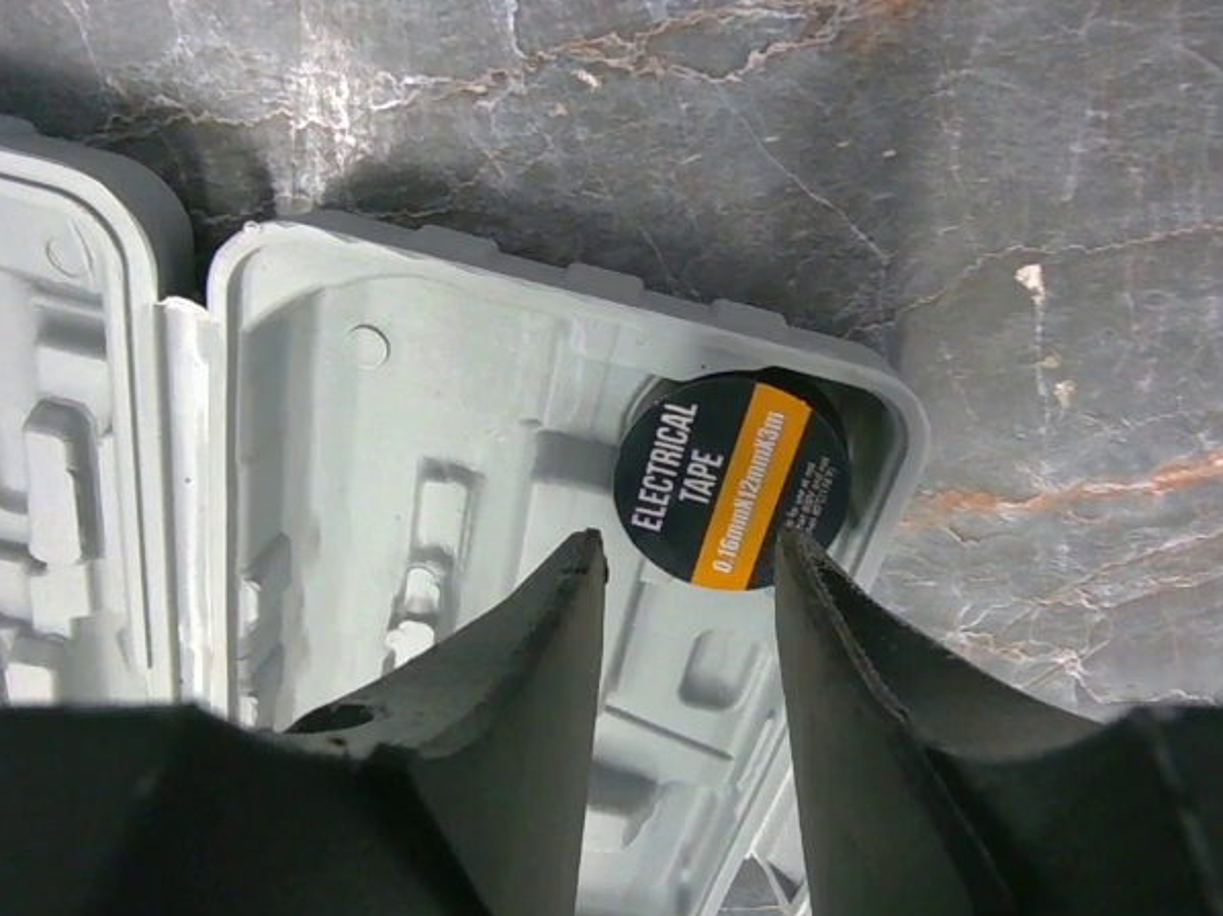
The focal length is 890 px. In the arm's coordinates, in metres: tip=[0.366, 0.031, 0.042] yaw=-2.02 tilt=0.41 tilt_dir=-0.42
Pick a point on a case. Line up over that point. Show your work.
Case: at (187, 499)
Spot straight below the gripper: (691, 513)
Offset right in the picture ~ -0.093 m
Offset up in the picture ~ 0.002 m
Picture right, in the arm's axes = (cos(yaw), sin(yaw)) = (cos(-2.02), sin(-2.02)) = (-0.434, -0.901)
Picture up, in the arm's axes = (-sin(yaw), cos(yaw)) = (0.901, -0.434)
Move = offset right * picture right + offset up * picture up = -0.093 * (-0.434, -0.901) + 0.002 * (0.901, -0.434) = (0.042, 0.083) m
Goal = tip + move = (0.366, 0.031) + (0.042, 0.083) = (0.408, 0.114) m
Distance to move = sqrt(0.042**2 + 0.083**2) = 0.093 m
Lined up already (within 0.02 m)? 0.093 >= 0.02, so no
